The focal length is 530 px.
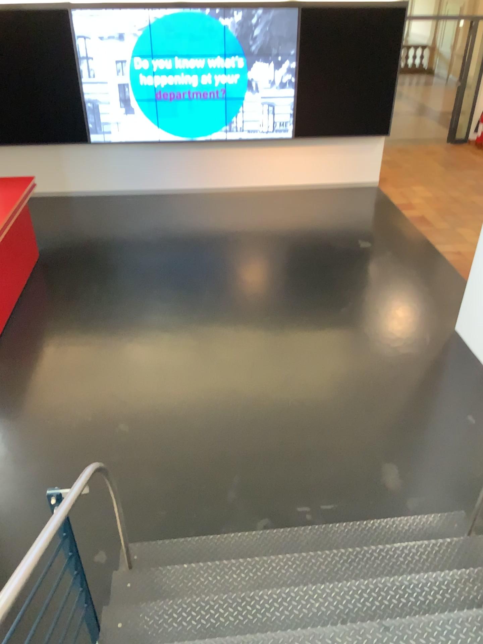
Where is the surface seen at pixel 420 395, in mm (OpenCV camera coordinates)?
(1548, 689, 4613)

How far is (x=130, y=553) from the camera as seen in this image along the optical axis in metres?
3.16

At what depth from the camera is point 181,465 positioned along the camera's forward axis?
13.0ft

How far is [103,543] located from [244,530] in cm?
88

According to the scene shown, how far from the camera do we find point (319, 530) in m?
3.35

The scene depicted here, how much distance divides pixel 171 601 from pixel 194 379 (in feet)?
7.60

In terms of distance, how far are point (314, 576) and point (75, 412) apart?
2414mm

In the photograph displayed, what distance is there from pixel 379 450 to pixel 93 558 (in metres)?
2.17

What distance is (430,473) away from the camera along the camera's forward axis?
152 inches

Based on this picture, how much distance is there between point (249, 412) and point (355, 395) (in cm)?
93

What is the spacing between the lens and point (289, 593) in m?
2.66

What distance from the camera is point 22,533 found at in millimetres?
3562

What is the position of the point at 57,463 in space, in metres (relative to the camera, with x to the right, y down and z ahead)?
(-1.34, 1.08, 3.93)

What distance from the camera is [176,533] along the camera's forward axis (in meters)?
3.38

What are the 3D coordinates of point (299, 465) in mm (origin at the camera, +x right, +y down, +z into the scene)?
(436, 1113, 3961)

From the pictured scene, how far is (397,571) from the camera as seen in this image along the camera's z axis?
2824 mm

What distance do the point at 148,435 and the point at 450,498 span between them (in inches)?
88.0

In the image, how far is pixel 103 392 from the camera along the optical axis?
15.2ft
